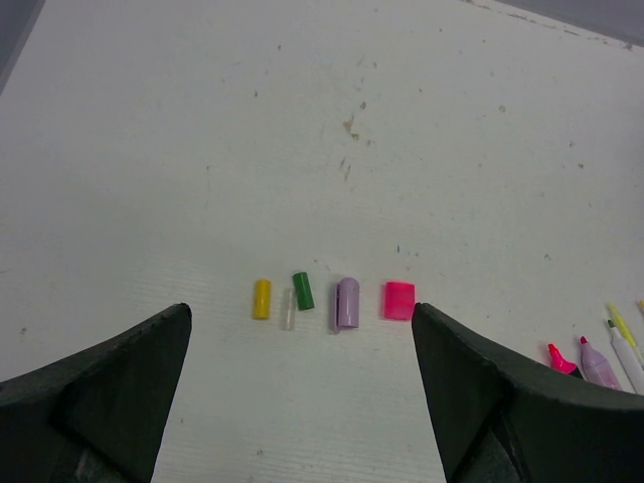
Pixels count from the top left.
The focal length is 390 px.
- Sighting down the gripper, is the green cap at (300, 279) within 5cm of that line? Return JSON.
- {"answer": false}
- In this image, is the lilac pen at (598, 371) less than 53cm from the tips of the fingers? Return JSON.
- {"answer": true}
- What is the projected distance from the fingertips to the green cap at (300, 279) along the approach direction in cm? Return JSON.
- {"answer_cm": 11.4}
